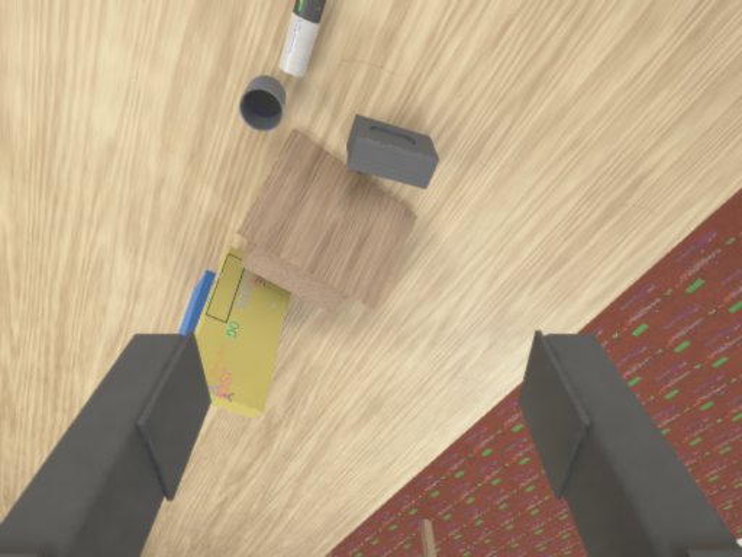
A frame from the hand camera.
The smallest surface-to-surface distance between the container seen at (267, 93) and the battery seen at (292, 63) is 0.5 inches.
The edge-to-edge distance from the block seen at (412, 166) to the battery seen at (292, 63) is 1.9 inches.
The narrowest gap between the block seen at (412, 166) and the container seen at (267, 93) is 2.1 inches.
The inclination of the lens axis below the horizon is 49°.
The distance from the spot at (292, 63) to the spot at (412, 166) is 4.3 inches.
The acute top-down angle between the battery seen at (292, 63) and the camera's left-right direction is 68°.
